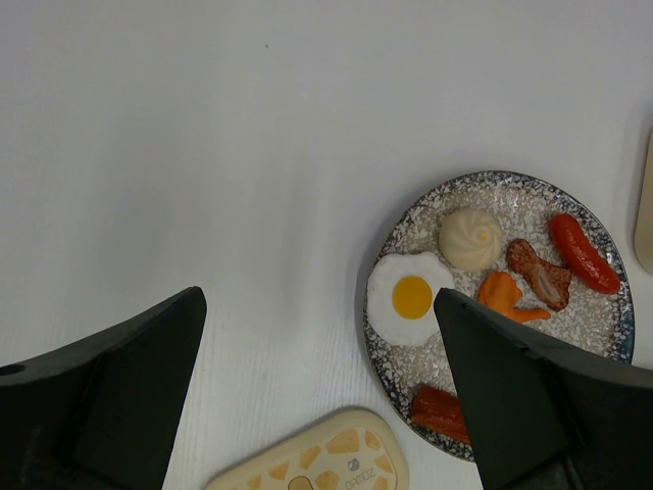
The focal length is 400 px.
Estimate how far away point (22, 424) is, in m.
0.060
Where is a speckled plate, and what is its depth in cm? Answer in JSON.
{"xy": [597, 322], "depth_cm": 39.6}
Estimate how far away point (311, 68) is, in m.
0.393
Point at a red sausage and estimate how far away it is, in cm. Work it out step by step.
Pixel: (584, 259)
Edges: (553, 218), (609, 293)
Size in pixels = √((609 − 553)² + (293 − 218)²) = 94 px
Physical size ≈ 9.0 cm
Distance = focal length × physical size / size in pixels = 400 × 9.0 / 94 = 38.3 cm
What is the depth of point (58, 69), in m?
0.361
